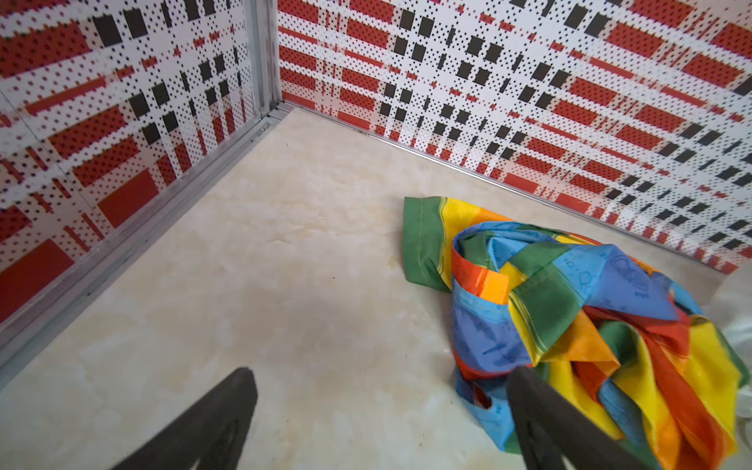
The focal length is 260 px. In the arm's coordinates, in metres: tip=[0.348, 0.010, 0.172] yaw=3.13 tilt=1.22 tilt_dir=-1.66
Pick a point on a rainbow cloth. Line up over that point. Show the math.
Rainbow cloth: at (560, 306)
Going straight down, the gripper lands at: (335, 445)
Offset right in the picture ~ 0.185 m
Offset up in the picture ~ 0.088 m
Picture right, in the arm's axes = (cos(yaw), sin(yaw)) = (cos(3.13), sin(3.13)) = (-1.000, 0.012)
Picture up, in the arm's axes = (-sin(yaw), cos(yaw)) = (-0.012, -1.000)
Move = offset right * picture right + offset up * picture up = 0.185 * (-1.000, 0.012) + 0.088 * (-0.012, -1.000) = (-0.186, -0.086) m
Goal = tip + move = (0.348, 0.010) + (-0.186, -0.086) = (0.162, -0.076) m
Distance to move = sqrt((-0.186)**2 + (-0.086)**2) = 0.205 m
Already lined up (within 0.02 m)? 0.205 >= 0.02, so no
